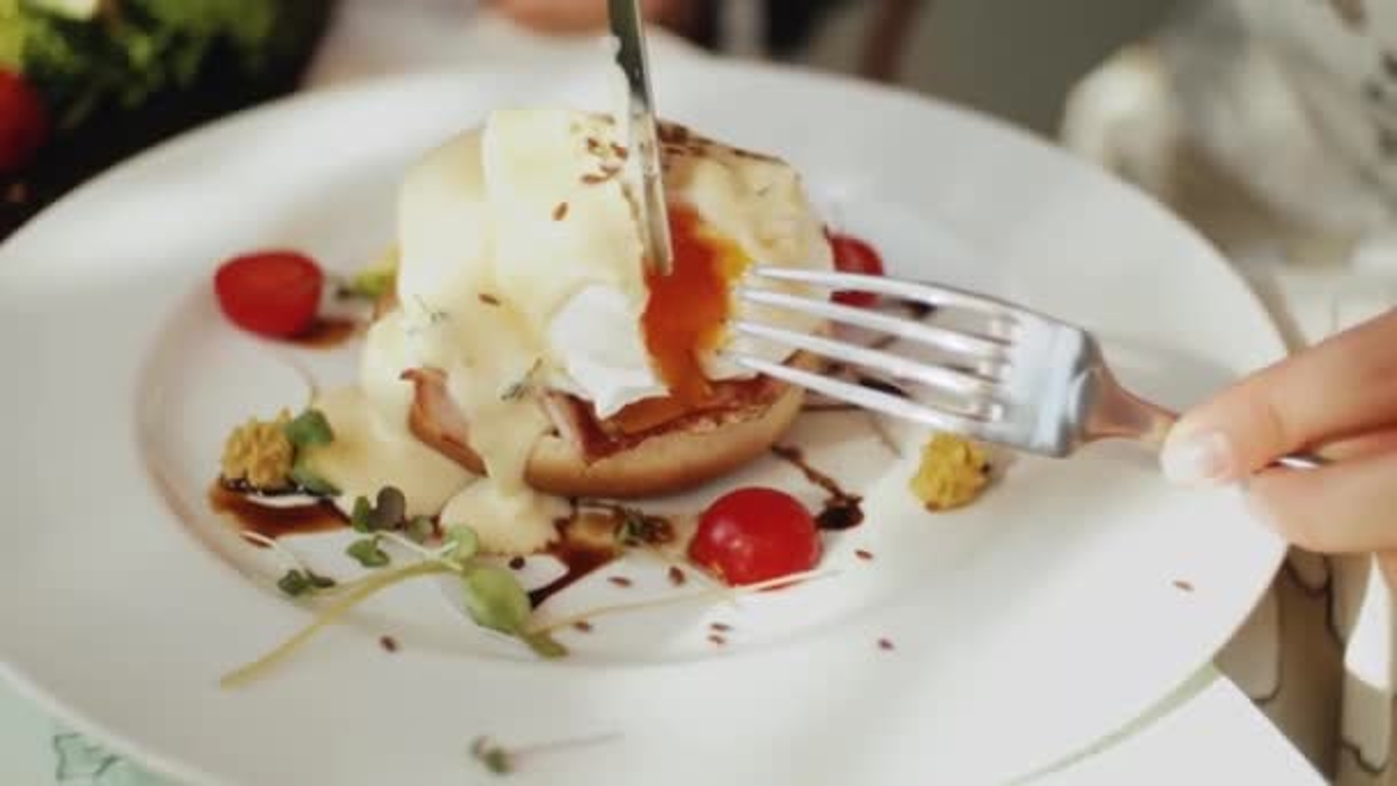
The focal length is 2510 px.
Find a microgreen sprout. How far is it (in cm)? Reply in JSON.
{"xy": [446, 559], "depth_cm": 49.2}
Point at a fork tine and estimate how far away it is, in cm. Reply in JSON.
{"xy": [885, 325], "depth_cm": 48.7}
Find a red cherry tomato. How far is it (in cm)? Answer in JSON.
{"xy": [754, 536], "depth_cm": 49.5}
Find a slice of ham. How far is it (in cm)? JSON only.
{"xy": [582, 414], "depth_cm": 50.5}
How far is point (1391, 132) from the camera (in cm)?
62.7
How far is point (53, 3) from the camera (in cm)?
59.2
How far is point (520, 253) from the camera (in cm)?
50.3
